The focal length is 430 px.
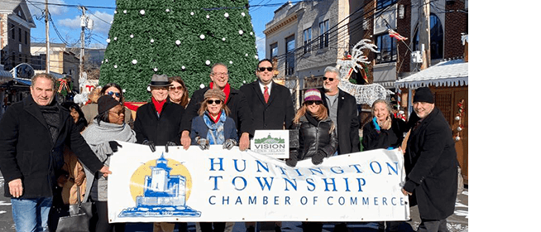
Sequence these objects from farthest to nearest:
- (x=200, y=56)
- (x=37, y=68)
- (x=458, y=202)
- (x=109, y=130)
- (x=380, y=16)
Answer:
(x=37, y=68) → (x=380, y=16) → (x=200, y=56) → (x=458, y=202) → (x=109, y=130)

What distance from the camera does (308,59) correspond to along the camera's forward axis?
93.1 ft

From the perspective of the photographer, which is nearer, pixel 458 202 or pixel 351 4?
pixel 458 202

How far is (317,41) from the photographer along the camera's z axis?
27.0 metres

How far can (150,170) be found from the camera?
402cm

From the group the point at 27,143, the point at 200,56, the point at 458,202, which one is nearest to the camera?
the point at 27,143

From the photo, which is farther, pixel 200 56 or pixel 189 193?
pixel 200 56

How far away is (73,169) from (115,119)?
2.01 ft

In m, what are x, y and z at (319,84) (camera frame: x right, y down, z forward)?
(3.20, -2.03, 27.96)

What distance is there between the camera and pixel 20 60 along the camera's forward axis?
117 ft

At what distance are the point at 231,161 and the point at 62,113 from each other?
1.55 m

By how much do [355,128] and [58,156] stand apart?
118 inches

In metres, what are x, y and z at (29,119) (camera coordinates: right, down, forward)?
(-1.88, 0.03, 3.28)

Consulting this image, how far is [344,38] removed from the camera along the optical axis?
76.7 feet

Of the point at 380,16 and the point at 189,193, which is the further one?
the point at 380,16

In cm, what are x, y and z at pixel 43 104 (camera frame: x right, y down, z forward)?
(-181, -9, 334)

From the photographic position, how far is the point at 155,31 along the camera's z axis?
791 centimetres

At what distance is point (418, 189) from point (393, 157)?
1.50ft

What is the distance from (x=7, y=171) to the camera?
317 cm

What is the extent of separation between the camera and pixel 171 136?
429 cm

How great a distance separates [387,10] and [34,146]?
18231mm

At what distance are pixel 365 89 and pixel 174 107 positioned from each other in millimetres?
9488

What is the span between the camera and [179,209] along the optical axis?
4.05m
